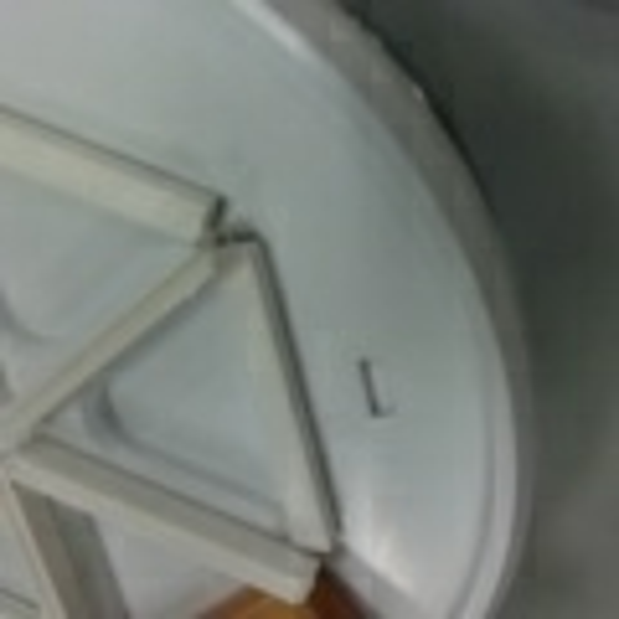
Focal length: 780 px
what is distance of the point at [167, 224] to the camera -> In camera coordinates, the point at [167, 224] has a depth of 175mm.
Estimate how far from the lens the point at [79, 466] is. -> The estimated depth of the point at [79, 466] from the camera is 207mm.
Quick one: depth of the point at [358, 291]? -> As far as I can tell, the point at [358, 291] is 177mm from the camera.
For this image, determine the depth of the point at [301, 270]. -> From where the picture was taken, the point at [301, 270] is about 179mm away.
